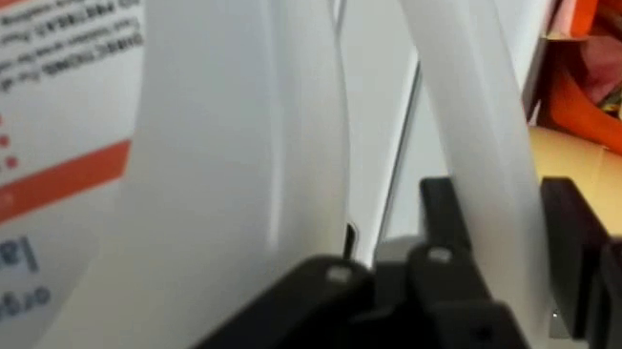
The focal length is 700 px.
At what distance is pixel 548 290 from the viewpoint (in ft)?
0.510

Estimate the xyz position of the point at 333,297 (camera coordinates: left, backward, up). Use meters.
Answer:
(-0.004, -0.113, -0.020)

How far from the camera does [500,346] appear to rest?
94 millimetres

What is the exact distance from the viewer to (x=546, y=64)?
1.412ft

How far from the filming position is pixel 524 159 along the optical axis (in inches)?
5.92

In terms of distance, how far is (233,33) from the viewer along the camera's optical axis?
13.6 cm

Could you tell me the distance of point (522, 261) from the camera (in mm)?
151

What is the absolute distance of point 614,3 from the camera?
34.6 centimetres

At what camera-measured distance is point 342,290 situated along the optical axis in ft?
0.377

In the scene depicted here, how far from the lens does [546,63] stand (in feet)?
1.412

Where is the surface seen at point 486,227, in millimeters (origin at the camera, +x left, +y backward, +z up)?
(-38, -150, -11)

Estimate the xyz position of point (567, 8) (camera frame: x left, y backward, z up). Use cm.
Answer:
(-13.0, -34.2, 8.4)
